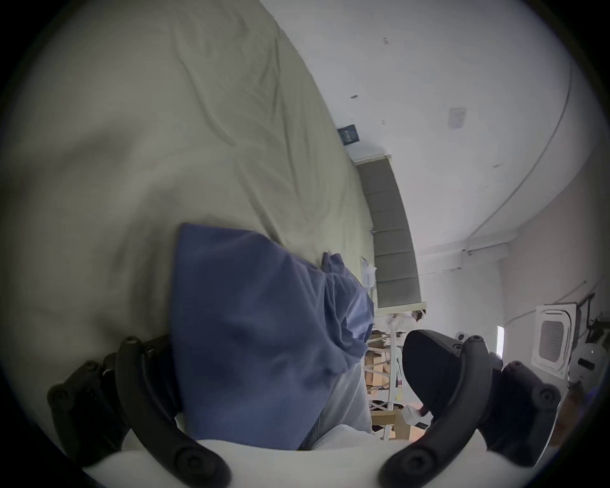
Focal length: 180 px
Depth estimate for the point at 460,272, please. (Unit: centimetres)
Along the camera's viewing axis, the point at 460,272 is 229.0 centimetres out.
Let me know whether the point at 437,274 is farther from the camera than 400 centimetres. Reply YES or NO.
NO.
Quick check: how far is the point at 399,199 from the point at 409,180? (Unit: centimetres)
The distance separating the point at 399,199 and the point at 409,180 is roughly 75.1 centimetres.
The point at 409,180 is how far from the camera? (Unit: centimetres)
Along the camera's viewing axis, the point at 409,180 is 162.3 centimetres out.
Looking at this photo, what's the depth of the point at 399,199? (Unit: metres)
In this image, the depth of the point at 399,199 is roughly 1.132 metres.
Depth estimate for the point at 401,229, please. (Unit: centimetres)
The point at 401,229 lies at roughly 107.4 centimetres from the camera.
